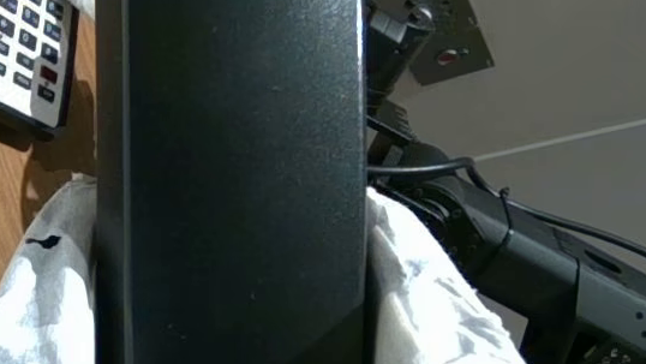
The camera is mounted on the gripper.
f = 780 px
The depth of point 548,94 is 103.4 cm.
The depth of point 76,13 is 48.5 cm.
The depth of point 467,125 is 108.0 cm.
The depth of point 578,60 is 98.8 cm.
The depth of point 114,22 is 9.4 cm.
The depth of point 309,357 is 9.7 cm.
